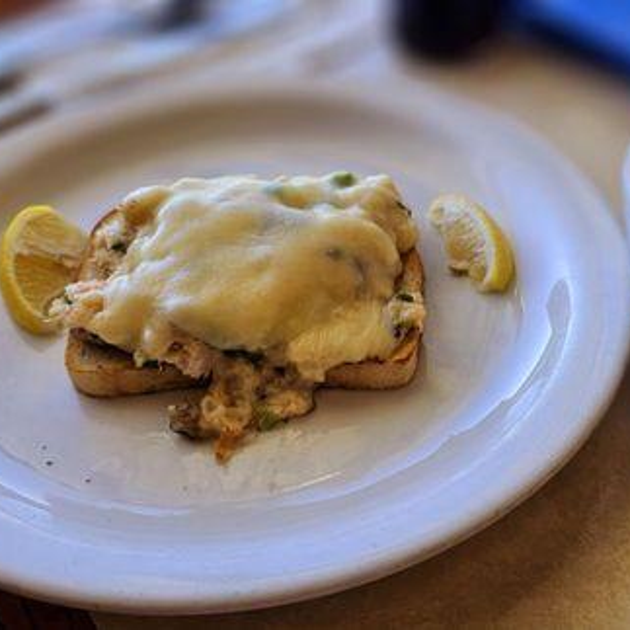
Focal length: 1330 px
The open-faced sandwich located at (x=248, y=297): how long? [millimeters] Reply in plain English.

It measures roughly 118 mm.

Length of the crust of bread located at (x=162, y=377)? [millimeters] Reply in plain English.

Best guess, 114 mm.

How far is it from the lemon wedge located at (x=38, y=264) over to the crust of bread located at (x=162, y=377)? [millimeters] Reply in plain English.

Roughly 70 mm in a straight line.

